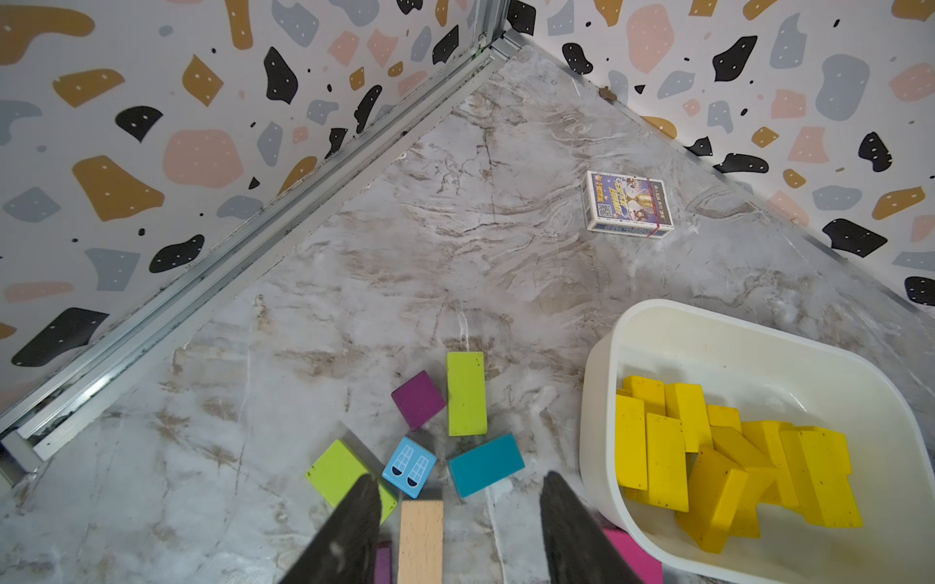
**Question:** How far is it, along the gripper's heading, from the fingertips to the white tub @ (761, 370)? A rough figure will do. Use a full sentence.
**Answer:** Ignoring sideways offset, the white tub is ahead of the fingertips along the gripper's pointing direction by 170 millimeters.

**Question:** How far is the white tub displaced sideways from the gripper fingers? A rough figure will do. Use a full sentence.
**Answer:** The lateral move that lines the hand up with the white tub is 263 millimeters right.

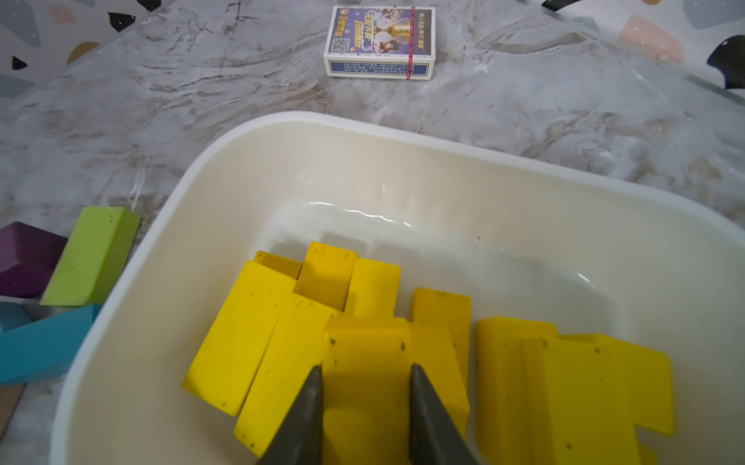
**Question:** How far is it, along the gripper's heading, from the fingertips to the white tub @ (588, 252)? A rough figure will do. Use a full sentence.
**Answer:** Ignoring sideways offset, the white tub is ahead of the fingertips along the gripper's pointing direction by 56 millimeters.

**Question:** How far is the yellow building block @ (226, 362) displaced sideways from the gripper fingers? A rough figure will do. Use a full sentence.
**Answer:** The lateral move that lines the hand up with the yellow building block @ (226, 362) is 63 millimeters left.

